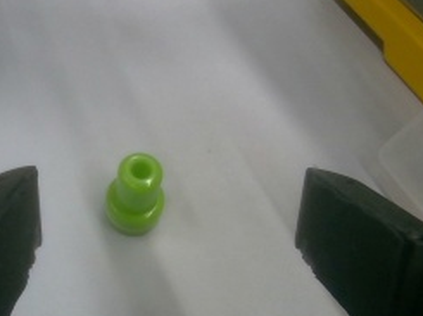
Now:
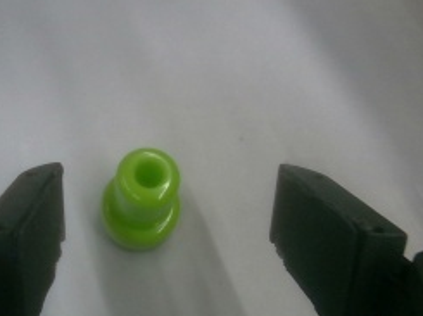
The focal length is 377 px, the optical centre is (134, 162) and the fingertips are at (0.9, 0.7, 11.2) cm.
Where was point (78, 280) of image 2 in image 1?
[88, 264]
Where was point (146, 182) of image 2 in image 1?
[139, 175]
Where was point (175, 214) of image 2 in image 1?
[160, 204]
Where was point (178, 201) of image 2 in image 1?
[163, 193]
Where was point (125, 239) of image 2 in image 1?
[125, 224]
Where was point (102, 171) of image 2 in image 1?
[104, 174]
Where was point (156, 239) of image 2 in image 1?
[149, 223]
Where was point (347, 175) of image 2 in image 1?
[292, 173]
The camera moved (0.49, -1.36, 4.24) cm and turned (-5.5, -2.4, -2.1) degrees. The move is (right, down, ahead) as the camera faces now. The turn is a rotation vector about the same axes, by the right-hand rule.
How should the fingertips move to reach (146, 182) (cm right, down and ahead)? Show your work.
Match in image 1: (139, 175)
Lens distortion: small
With the camera's turn undone = (139, 175) rotated by (5.5, 2.4, 2.1) degrees = (155, 139)
Parallax in y = 139 − 182 = -43 px
Pixels from centre = 139 − 162 = -23 px
Depth = (focal length × move down − pixels from centre × move ahead) ÷ parallax = (377 × (-1.36) − (-23) × 4.24) ÷ (-43) = (-512.72 − (-97.52)) ÷ (-43) = -415.2 ÷ (-43) = 9.7 cm
Right of the camera = (x − centre x) × depth ÷ focal length = (146 − 134) × 9.7 ÷ 377 = 0.3 cm
Down from the camera = (y − centre y) × depth ÷ focal length = (182 − 162) × 9.7 ÷ 377 = 0.5 cm
Offset = (right, down, depth) − fingertips = (0.3, 0.5, 9.7) − (0.9, 0.7, 11.2) = (-0.6, -0.2, -1.5) cm
Between the fingers? yes
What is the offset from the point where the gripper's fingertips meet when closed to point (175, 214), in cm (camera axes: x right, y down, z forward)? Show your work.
Match in image 1: (160, 204)
Lens distortion: small
With the camera's turn undone = (160, 204) rotated by (5.5, 2.4, 2.1) degrees = (175, 169)
Parallax in y = 169 − 214 = -45 px
Pixels from centre = 169 − 162 = 7 px
Depth = (focal length × move down − pixels from centre × move ahead) ÷ parallax = (377 × (-1.36) − 7 × 4.24) ÷ (-45) = (-512.72 − 29.68) ÷ (-45) = -542.4 ÷ (-45) = 12.1 cm
Right of the camera = (x − centre x) × depth ÷ focal length = (175 − 134) × 12.1 ÷ 377 = 1.3 cm
Down from the camera = (y − centre y) × depth ÷ focal length = (214 − 162) × 12.1 ÷ 377 = 1.7 cm
Offset = (right, down, depth) − fingertips = (1.3, 1.7, 12.1) − (0.9, 0.7, 11.2) = (0.4, 1.0, 0.9) cm
Between the fingers? maybe
